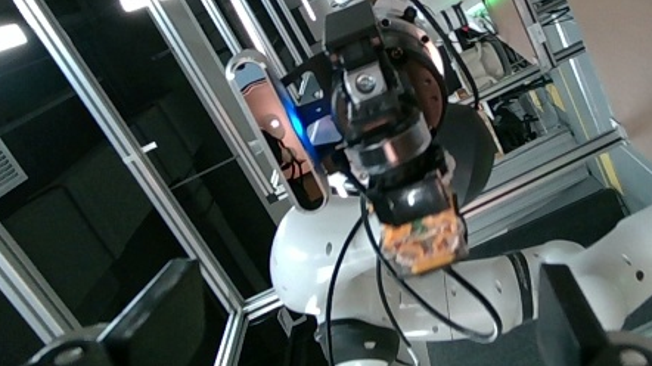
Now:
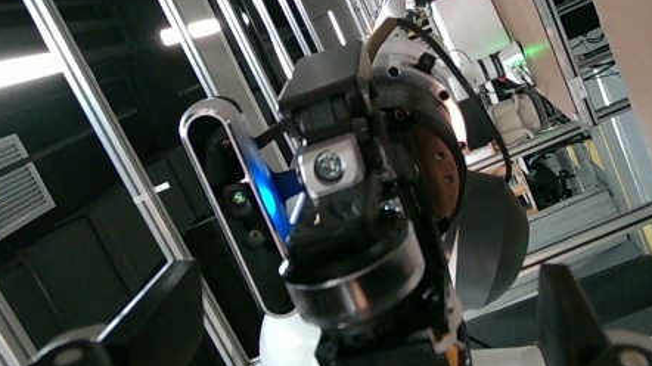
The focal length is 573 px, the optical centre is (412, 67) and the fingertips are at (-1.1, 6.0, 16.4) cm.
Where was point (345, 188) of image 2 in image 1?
[377, 95]
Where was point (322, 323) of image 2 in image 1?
[371, 171]
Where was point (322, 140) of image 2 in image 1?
[358, 67]
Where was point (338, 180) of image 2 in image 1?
[372, 91]
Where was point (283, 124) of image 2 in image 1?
[306, 66]
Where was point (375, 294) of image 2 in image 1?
[404, 151]
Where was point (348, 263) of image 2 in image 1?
[385, 135]
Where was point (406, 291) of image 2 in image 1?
[420, 151]
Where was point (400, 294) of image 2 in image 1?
[418, 152]
